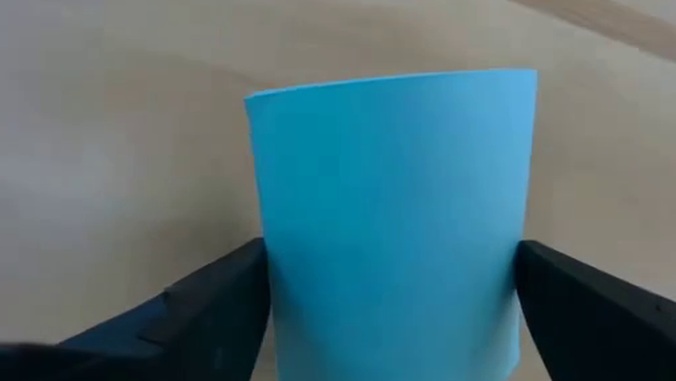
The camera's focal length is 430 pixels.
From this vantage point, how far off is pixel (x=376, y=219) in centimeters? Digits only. 8.4
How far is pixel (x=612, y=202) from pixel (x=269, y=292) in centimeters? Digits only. 10.7
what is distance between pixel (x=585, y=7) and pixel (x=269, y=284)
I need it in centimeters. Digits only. 12.2
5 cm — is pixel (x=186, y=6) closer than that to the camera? No.
